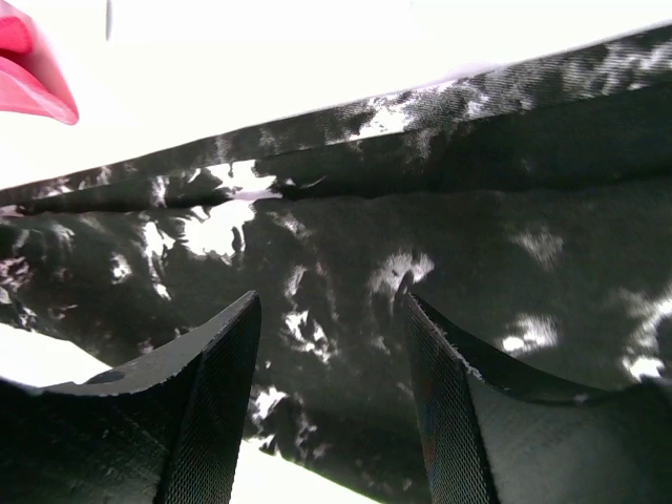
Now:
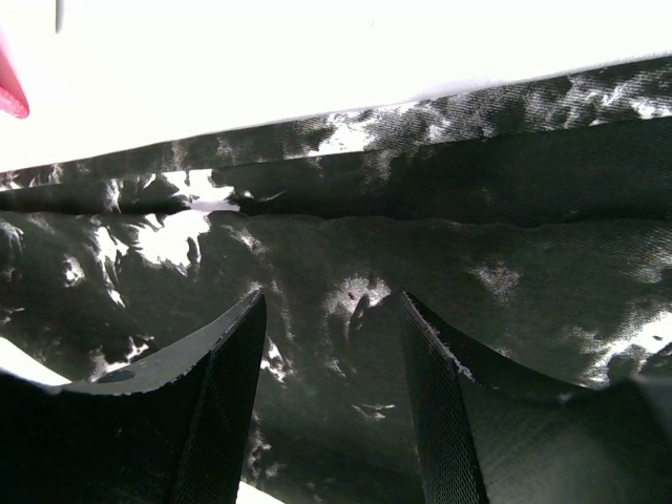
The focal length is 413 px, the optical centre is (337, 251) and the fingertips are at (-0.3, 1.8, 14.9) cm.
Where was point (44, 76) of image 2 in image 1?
[93, 83]
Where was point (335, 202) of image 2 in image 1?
[376, 182]
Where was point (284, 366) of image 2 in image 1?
[328, 347]
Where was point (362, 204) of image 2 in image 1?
[404, 182]
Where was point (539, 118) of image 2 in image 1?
[577, 86]
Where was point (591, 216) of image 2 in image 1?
[634, 176]
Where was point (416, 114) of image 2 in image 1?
[454, 92]
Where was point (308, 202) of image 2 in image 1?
[349, 185]
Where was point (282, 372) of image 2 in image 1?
[327, 353]
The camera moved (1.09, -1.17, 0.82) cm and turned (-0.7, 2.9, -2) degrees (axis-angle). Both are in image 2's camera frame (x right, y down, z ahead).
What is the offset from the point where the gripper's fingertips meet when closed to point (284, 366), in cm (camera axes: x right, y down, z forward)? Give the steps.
Match in image 1: (328, 347)
Lens distortion: small
Without the rotation = (328, 347) rotated by (0.7, -2.9, 2) degrees = (304, 341)
Shift in y = 341 - 366 = -25 px
Pixels from centre = 341 - 251 = 90 px
Depth = (focal length · move down - pixels from centre · move ahead) / shift = (413 · (-1.17) - 90 · 0.82) / (-25) = (-483.21 - 73.8) / (-25) = -557.01 / (-25) = 22.3 cm
Right of the camera = (x - centre x) · depth / focal length = (284 - 337) · 22.3 / 413 = -2.9 cm
Down from the camera = (y - centre y) · depth / focal length = (366 - 251) · 22.3 / 413 = 6.2 cm
From the fingertips = (right, down, depth) - fingertips = (-2.9, 6.2, 22.3) - (-0.3, 1.8, 14.9) = (-2.6, 4.4, 7.4) cm
Between the fingers? no
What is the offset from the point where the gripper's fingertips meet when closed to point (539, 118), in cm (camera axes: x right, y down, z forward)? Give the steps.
Match in image 1: (577, 86)
Lens distortion: small
Without the rotation = (577, 86) rotated by (0.7, -2.9, 2) degrees = (556, 93)
Shift in y = 93 - 118 = -25 px
Pixels from centre = 93 - 251 = -158 px
Depth = (focal length · move down - pixels from centre · move ahead) / shift = (413 · (-1.17) - (-158) · 0.82) / (-25) = (-483.21 - (-129.56)) / (-25) = -353.65 / (-25) = 14.1 cm
Right of the camera = (x - centre x) · depth / focal length = (539 - 337) · 14.1 / 413 = 6.9 cm
Down from the camera = (y - centre y) · depth / focal length = (118 - 251) · 14.1 / 413 = -4.5 cm
From the fingertips = (right, down, depth) - fingertips = (6.9, -4.5, 14.1) - (-0.3, 1.8, 14.9) = (7.2, -6.3, -0.8) cm
Between the fingers? no
